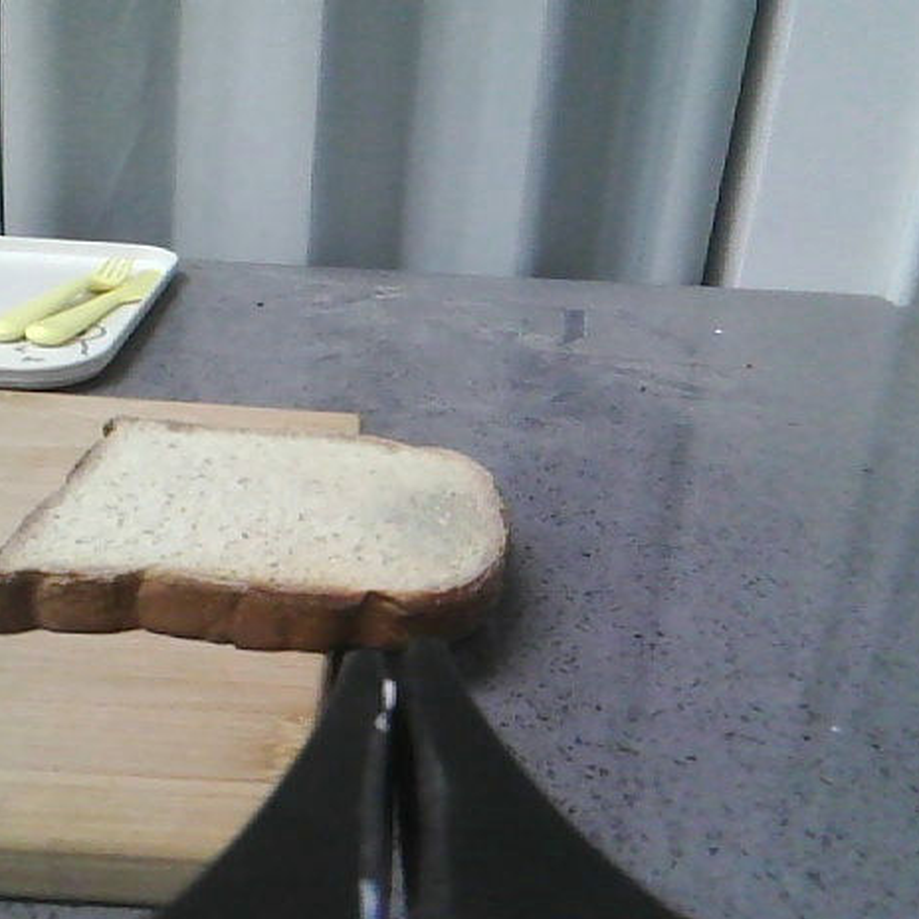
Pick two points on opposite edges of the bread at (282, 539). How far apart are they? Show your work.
Real span ≈ 13.4 cm
Endpoints: (24, 522), (504, 554)
Apparent span = sqrt((504 - 24)^2 + (554 - 522)^2) = 481 px
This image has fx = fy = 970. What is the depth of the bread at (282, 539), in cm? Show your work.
Depth = focal length * real span / apparent span = 970 * 13.4 / 481 = 27.0 cm
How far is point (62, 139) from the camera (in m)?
0.706
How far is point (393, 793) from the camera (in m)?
0.085
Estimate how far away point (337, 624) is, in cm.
25.0
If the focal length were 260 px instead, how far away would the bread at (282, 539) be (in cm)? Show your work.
Depth = focal length * real span / apparent span = 260 * 13.4 / 481 = 7.2 cm
